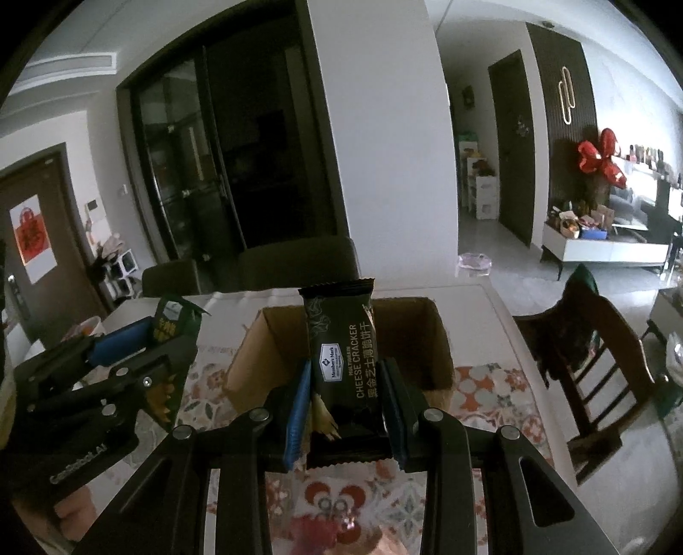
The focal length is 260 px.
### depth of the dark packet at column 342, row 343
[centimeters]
Roughly 12.1 cm

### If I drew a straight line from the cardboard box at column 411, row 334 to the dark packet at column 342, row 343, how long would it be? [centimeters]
Roughly 24.4 cm

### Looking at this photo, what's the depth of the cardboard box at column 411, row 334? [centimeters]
Roughly 34.5 cm

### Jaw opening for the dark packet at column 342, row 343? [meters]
Roughly 0.030 m

